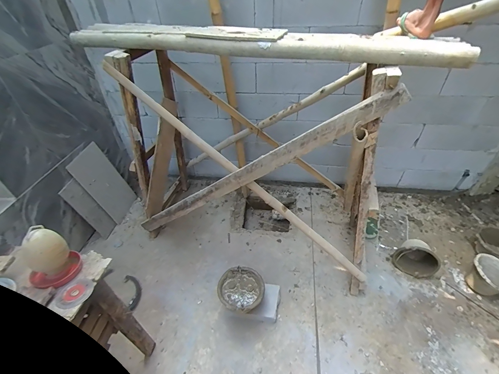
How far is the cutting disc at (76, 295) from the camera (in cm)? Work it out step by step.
Edge pixels: (55, 306), (93, 281)
Real span: about 13.9 cm
Apparent span = sqrt((93 - 55)^2 + (306 - 281)^2) = 45 px
Focal length: about 250 px
Distance = focal length * real span / apparent span = 250 * 13.9 / 45 = 77.2 cm
